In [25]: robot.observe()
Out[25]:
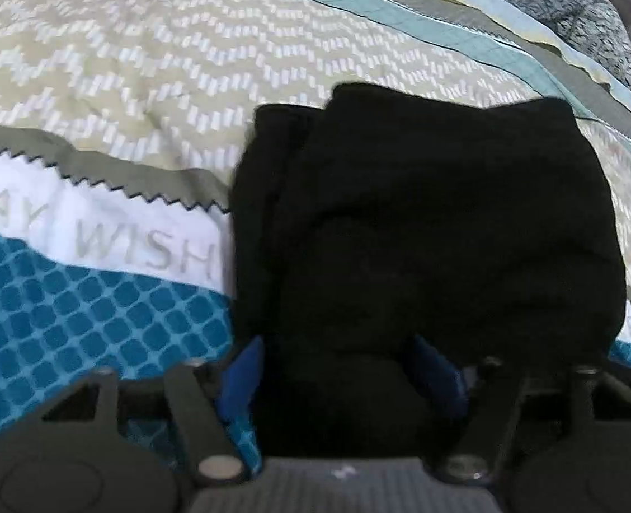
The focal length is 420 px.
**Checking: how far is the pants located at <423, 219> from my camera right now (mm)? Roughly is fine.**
roughly 159 mm

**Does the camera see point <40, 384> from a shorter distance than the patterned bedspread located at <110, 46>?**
yes

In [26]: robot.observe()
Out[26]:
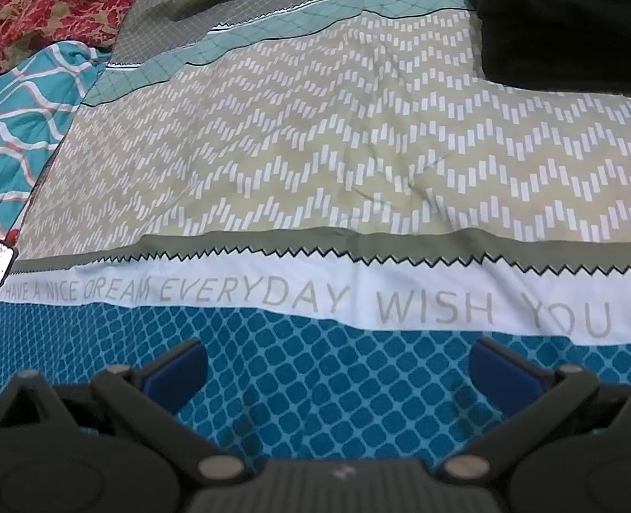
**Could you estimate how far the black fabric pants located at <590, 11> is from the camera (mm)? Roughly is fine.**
roughly 205 mm

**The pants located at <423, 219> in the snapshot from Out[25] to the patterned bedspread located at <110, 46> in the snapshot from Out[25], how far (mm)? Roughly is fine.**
roughly 208 mm

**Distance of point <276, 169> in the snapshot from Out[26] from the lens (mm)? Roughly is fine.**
roughly 298 mm

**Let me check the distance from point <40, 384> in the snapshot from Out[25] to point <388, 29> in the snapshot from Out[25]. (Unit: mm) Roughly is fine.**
roughly 409 mm

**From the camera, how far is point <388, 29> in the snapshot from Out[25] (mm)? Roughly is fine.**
roughly 370 mm

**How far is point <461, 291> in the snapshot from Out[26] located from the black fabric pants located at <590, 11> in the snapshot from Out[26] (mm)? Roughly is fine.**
roughly 221 mm

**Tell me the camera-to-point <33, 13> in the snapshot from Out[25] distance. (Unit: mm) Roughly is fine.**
roughly 197 mm

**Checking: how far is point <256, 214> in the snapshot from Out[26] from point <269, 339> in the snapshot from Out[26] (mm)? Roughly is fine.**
roughly 96 mm

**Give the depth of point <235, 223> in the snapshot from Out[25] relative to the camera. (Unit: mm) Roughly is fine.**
roughly 173 mm

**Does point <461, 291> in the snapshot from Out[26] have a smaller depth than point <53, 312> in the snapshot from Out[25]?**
no

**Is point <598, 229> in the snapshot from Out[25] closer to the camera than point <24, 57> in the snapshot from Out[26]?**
yes

